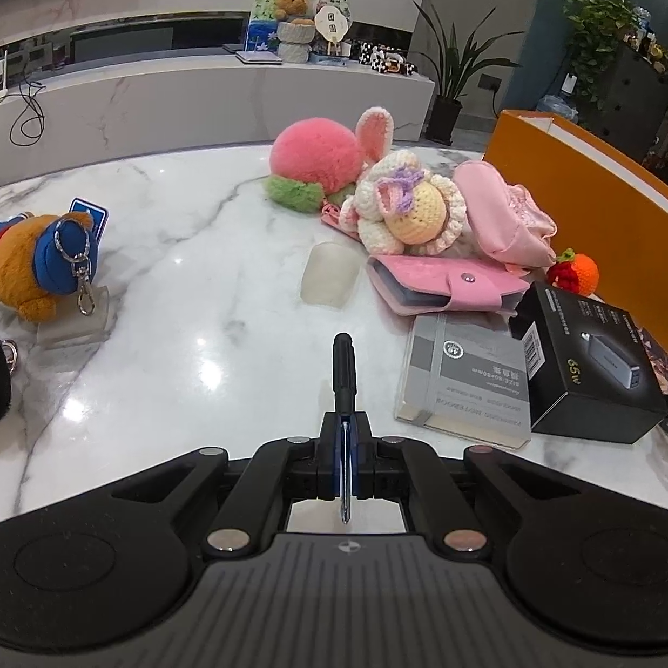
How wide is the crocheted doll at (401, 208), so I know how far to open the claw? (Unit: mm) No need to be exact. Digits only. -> 84
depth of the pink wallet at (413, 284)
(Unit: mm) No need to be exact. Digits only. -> 252
